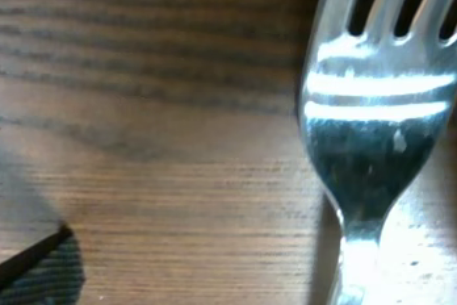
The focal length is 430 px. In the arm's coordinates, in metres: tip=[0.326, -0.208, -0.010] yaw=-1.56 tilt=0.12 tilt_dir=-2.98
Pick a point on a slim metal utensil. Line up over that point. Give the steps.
Slim metal utensil: at (382, 79)
Where the gripper would land: (271, 248)
Error right in the picture: about 0.017 m
Error up in the picture: about 0.046 m
Picture right, in the arm's axes = (cos(yaw), sin(yaw)) = (cos(-1.56), sin(-1.56)) = (0.011, -1.000)
Picture up, in the arm's axes = (-sin(yaw), cos(yaw)) = (1.000, 0.011)
Move = error right * picture right + error up * picture up = 0.017 * (0.011, -1.000) + 0.046 * (1.000, 0.011) = (0.046, -0.016) m
New position = tip + move = (0.326, -0.208) + (0.046, -0.016) = (0.372, -0.224) m
Length of the move = sqrt(0.046^2 + (-0.016)^2) = 0.049 m
Lined up to begin with (within 0.02 m)? 0.049 >= 0.02, so no
